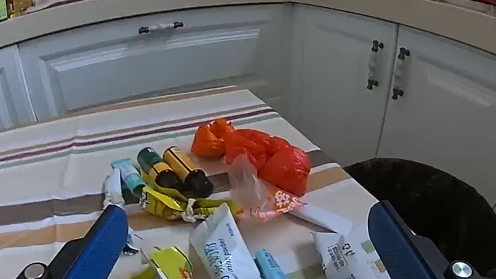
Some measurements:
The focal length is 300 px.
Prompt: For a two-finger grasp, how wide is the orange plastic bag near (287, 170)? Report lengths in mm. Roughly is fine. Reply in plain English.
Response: For the orange plastic bag near (287, 170), the width is 38 mm.

